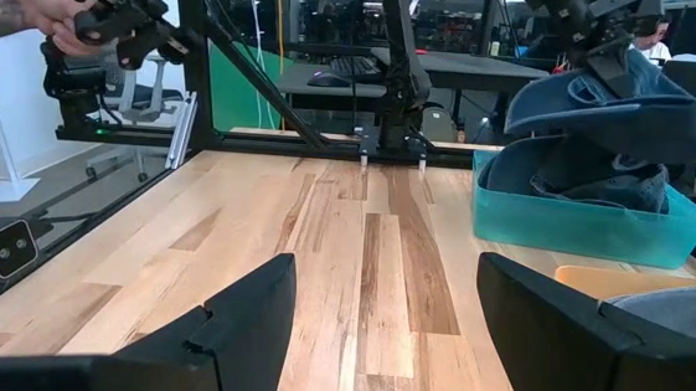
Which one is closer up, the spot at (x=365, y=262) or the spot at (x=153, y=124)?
The closer one is the spot at (x=365, y=262).
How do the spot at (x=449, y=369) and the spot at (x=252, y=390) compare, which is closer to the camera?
The spot at (x=252, y=390) is closer.
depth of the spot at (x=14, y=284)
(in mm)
Depth: 376 mm.
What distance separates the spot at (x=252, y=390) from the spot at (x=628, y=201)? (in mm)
The distance is about 557 mm.
